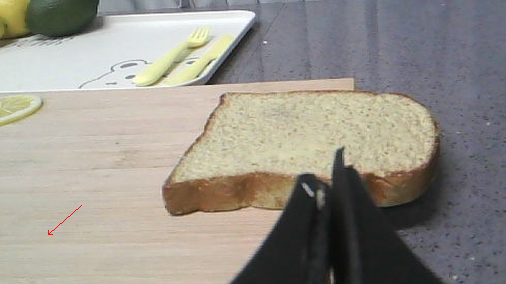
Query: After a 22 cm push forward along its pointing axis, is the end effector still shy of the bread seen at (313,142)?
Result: No
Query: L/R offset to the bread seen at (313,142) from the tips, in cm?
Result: 0.7 left
